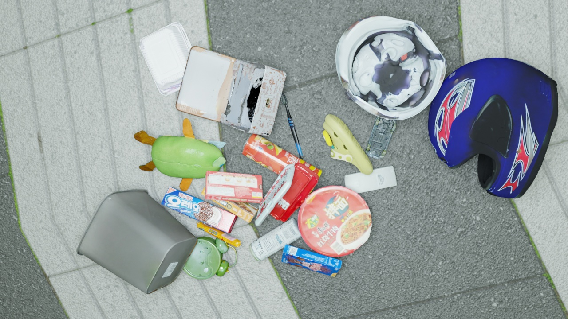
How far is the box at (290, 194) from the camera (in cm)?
104.4
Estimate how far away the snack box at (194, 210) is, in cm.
113.2
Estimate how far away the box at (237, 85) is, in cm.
106.3
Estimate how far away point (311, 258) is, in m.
1.092
